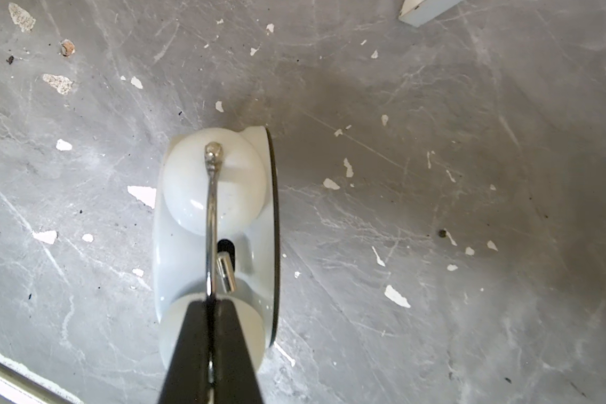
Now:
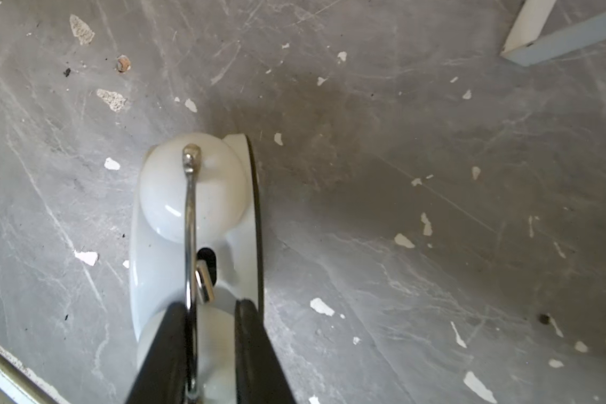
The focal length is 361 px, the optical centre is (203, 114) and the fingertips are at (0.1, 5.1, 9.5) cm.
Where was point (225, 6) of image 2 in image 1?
out of view
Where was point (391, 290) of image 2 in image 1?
[323, 227]
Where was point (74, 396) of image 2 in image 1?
[44, 369]
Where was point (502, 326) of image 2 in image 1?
[411, 244]
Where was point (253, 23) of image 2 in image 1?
[189, 2]
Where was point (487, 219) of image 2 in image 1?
[395, 158]
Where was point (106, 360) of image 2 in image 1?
[73, 330]
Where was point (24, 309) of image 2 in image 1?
out of view
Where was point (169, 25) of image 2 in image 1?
[110, 8]
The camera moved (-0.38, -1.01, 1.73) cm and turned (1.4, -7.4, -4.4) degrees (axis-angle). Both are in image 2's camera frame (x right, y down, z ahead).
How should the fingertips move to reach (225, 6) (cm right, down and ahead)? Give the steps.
In image 1: out of view, so can't triangulate
Depth by eye ≈ 21.5 cm
Right of the camera ≈ 1.3 cm
Down from the camera ≈ -6.0 cm
Offset = (right, down, depth) − fingertips = (1.3, -6.0, 21.5) − (0.1, 5.1, 9.5) = (1.2, -11.1, 12.0) cm
Between the fingers? no
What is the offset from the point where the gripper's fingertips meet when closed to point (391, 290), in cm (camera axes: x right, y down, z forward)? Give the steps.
In image 1: (323, 227)
Lens distortion: small, but non-square pixels can throw off triangulation
Depth by eye ≈ 18.6 cm
Right of the camera ≈ 9.7 cm
Down from the camera ≈ 8.4 cm
Offset = (right, down, depth) − fingertips = (9.7, 8.4, 18.6) − (0.1, 5.1, 9.5) = (9.6, 3.3, 9.1) cm
Between the fingers? no
